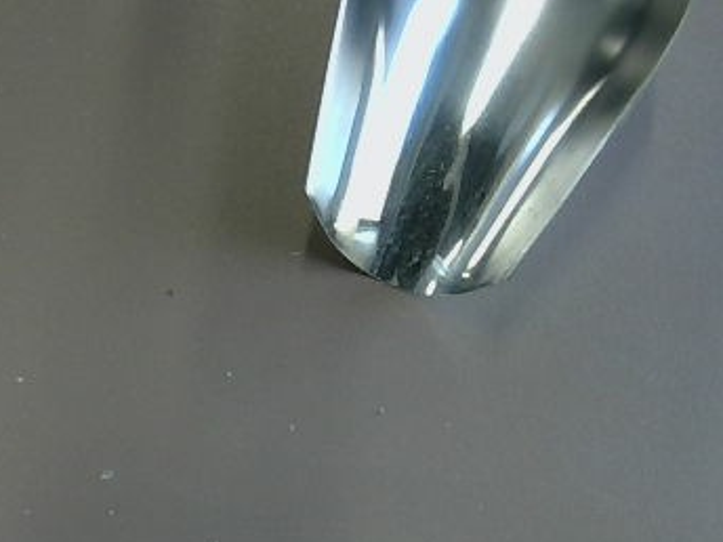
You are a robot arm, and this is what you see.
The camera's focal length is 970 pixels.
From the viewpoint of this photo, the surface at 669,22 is 11.5 inches away.
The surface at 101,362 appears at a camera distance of 12.2 inches.
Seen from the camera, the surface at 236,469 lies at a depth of 11.9 inches.
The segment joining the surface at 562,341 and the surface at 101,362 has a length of 5.8 inches.
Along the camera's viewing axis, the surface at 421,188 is 11.8 inches out.
